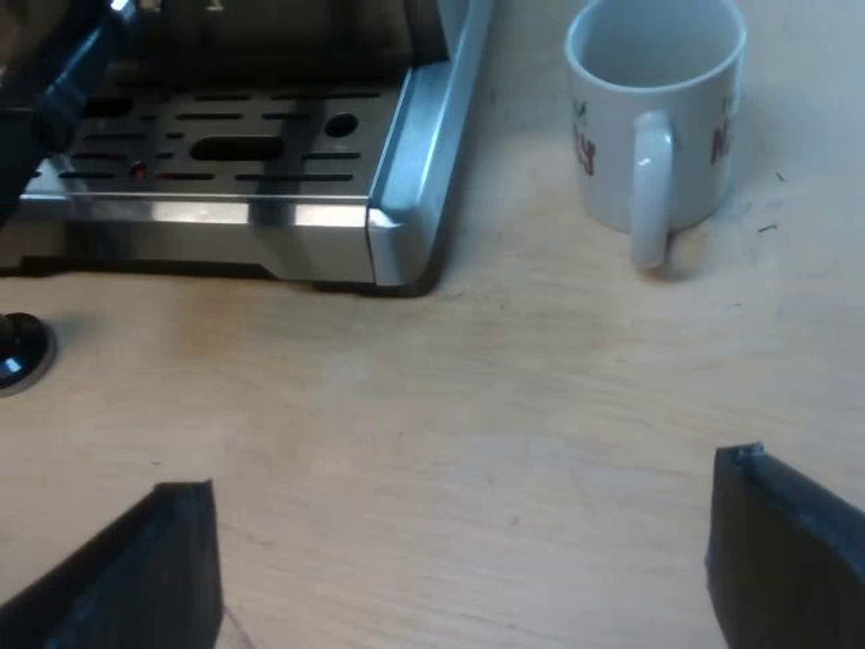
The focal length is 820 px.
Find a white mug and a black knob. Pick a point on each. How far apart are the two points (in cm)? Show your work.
White mug: pixel (656, 64), depth ≈ 43.4 cm
Black knob: pixel (29, 348), depth ≈ 45.7 cm
Difference across the image ≈ 36.9 cm
Depth difference = 45.7 − 43.4 = 2.3 cm
Straight-line distance = √(difference across the image² + depth difference²) = √(36.9² + 2.3²) = 37.0 cm
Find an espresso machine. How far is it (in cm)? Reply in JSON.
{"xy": [275, 138], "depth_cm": 45.1}
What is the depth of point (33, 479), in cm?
42.2
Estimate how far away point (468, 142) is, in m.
0.504
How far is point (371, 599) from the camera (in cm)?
35.4
